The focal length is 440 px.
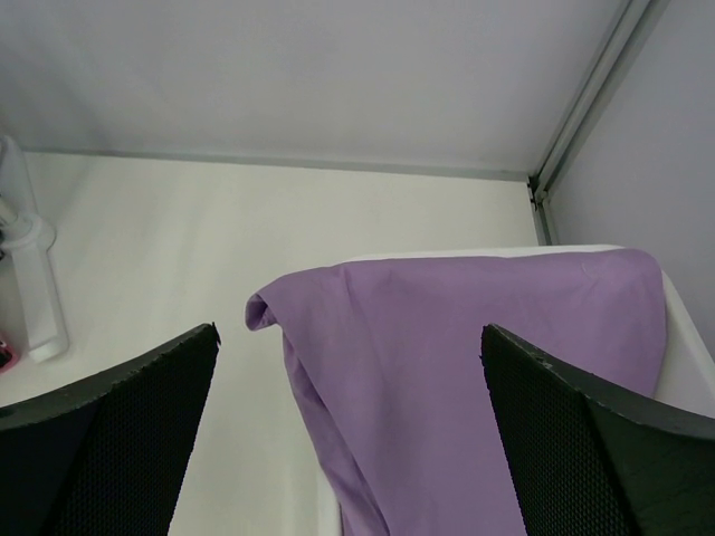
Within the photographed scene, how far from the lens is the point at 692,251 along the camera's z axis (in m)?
0.378

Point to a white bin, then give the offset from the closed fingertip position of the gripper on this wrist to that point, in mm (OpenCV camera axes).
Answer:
(682, 346), offset (241, 35, 167)

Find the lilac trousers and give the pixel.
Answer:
[476, 370]

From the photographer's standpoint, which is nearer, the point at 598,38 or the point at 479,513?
the point at 479,513

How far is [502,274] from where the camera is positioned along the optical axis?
0.285m

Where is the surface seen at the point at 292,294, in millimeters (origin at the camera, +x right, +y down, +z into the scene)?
(-34, 12, 229)

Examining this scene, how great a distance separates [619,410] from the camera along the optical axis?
78mm

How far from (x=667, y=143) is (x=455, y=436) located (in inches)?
14.07

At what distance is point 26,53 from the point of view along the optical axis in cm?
52.4

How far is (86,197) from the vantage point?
58.7cm

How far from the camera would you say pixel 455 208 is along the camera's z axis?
59.7cm

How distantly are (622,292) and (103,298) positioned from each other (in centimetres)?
52.3

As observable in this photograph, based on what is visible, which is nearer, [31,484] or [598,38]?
[31,484]

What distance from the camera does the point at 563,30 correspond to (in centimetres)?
47.8

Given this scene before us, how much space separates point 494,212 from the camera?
594 millimetres

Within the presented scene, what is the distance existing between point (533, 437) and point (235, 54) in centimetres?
54.2

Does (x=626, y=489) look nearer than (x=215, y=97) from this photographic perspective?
Yes

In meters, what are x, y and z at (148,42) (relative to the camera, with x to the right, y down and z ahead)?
(-0.246, -0.268, 0.508)

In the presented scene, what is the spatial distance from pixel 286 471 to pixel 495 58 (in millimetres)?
505
